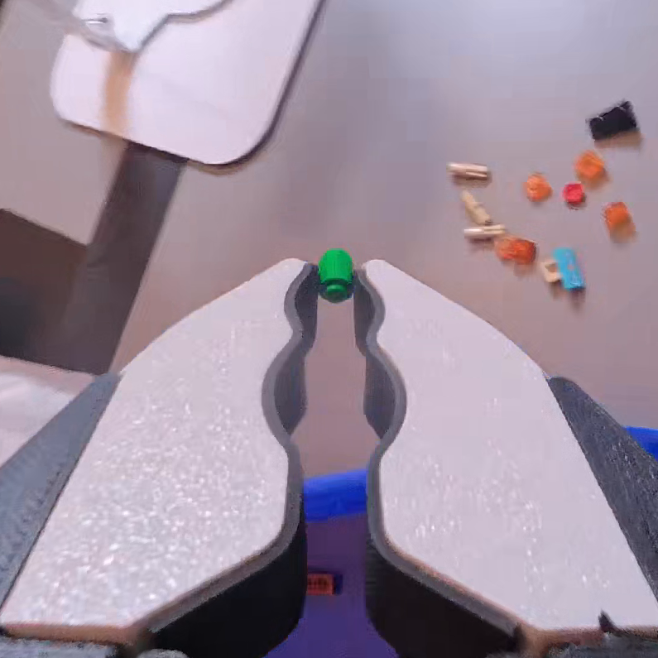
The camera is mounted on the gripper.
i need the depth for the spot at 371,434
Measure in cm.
About 28.6 cm.
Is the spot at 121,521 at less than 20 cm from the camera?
Yes.
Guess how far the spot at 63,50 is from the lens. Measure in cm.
About 40.2 cm.
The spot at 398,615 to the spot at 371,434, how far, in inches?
About 8.4 in.
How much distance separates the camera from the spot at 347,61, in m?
About 0.313 m.
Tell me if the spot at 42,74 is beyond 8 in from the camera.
Yes.
